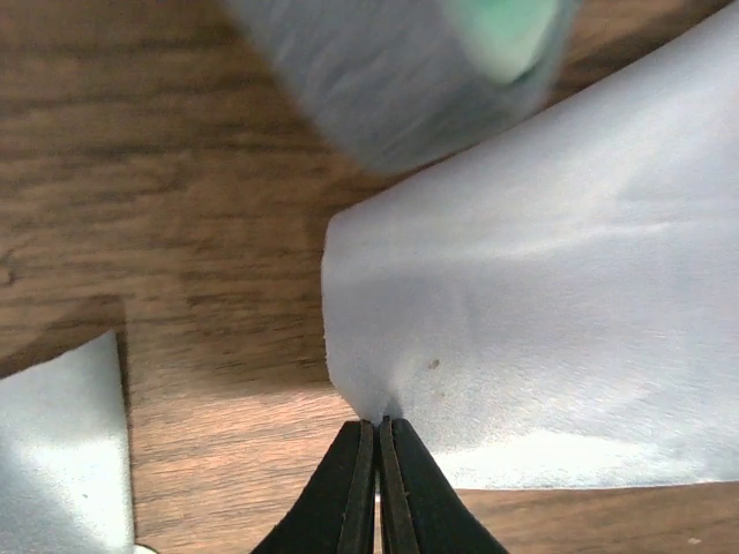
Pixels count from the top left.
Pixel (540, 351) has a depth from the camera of 109 mm.
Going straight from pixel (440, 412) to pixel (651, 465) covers 69 mm.
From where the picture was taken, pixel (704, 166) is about 106 mm away.
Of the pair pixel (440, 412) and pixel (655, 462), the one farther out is pixel (655, 462).
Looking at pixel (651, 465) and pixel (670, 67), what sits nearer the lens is pixel (670, 67).
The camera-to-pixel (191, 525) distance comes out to 114 mm.
